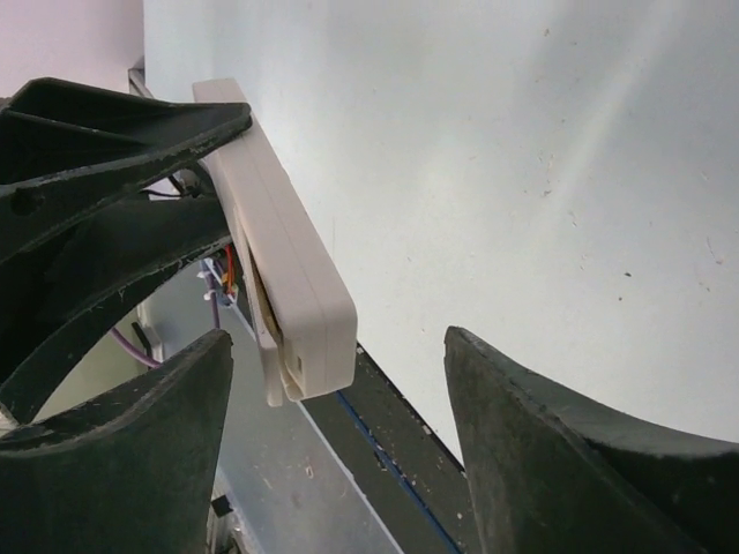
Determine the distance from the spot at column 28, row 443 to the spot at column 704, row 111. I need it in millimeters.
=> approx 212 millimeters
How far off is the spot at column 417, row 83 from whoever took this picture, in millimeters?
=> Approximately 273 millimeters.
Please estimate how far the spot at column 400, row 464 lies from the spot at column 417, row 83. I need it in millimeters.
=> About 262 millimeters, straight-line.
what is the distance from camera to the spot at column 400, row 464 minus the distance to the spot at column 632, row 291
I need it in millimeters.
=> The spot at column 400, row 464 is farther by 158 millimeters.
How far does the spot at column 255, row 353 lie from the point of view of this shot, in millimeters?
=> I'd estimate 534 millimeters.
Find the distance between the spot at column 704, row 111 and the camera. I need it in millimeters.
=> Close to 176 millimeters.
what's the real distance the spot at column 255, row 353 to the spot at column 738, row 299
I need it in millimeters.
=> Close to 441 millimeters.
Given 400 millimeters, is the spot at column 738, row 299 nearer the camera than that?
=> Yes.
